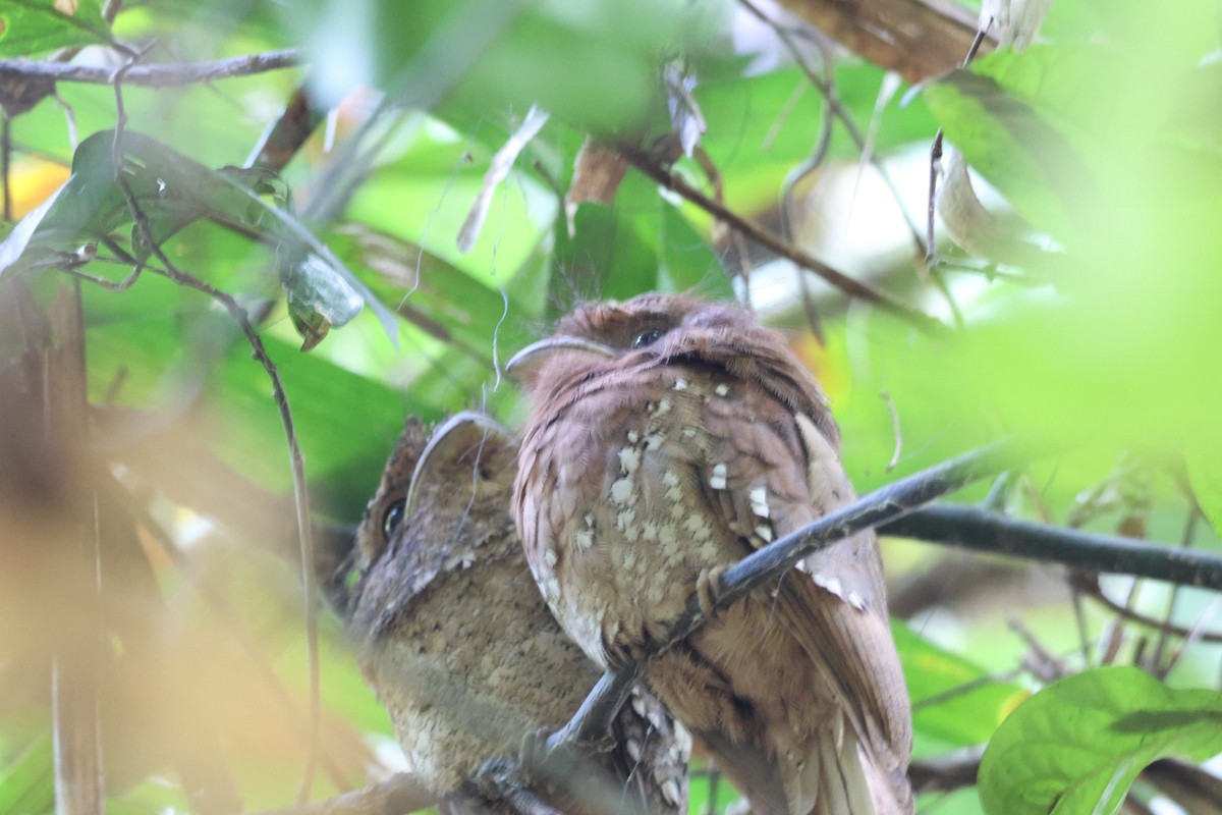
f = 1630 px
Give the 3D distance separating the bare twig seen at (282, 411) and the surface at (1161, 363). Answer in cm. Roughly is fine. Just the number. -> 25
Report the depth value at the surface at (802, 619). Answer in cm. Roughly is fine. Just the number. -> 42
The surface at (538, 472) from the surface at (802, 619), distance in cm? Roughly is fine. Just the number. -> 9
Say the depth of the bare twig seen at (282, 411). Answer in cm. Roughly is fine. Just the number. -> 42
